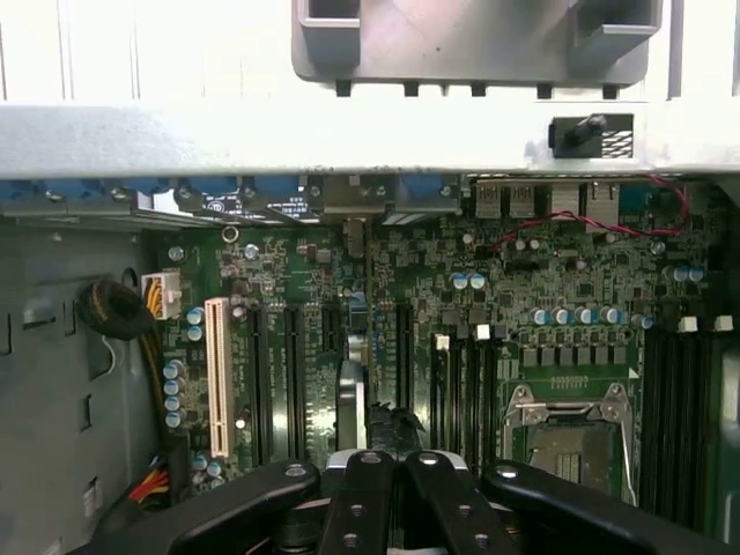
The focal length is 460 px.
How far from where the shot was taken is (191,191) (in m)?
0.141

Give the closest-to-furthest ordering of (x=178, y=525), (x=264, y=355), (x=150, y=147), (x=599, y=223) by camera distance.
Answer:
(x=178, y=525) → (x=150, y=147) → (x=599, y=223) → (x=264, y=355)

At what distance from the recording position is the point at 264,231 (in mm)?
251

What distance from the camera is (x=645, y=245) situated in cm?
25.7

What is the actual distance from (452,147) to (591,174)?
0.119 ft

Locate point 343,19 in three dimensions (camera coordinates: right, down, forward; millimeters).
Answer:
(-12, -129, 221)

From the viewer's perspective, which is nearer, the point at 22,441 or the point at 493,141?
the point at 493,141

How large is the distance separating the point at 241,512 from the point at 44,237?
0.145m

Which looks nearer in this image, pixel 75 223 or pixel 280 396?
pixel 75 223

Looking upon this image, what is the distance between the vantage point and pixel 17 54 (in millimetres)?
258

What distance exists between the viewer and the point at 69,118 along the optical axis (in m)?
0.099

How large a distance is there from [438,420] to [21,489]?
7.51 inches

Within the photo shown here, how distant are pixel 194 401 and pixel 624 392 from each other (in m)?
0.247

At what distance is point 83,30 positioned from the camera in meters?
0.259

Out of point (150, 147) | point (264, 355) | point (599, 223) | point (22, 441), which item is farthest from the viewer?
point (264, 355)

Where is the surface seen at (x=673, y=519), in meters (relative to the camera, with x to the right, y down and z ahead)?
(0.181, 0.141, 0.268)

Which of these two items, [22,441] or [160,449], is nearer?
[22,441]

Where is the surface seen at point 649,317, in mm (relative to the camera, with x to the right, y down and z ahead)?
(157, 19, 253)

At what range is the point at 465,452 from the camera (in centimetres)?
26.0

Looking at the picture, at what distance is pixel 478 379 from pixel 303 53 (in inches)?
8.21

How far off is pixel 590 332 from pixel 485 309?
6.3 cm

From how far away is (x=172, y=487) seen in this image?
0.237 meters

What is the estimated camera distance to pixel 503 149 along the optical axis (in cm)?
10.2
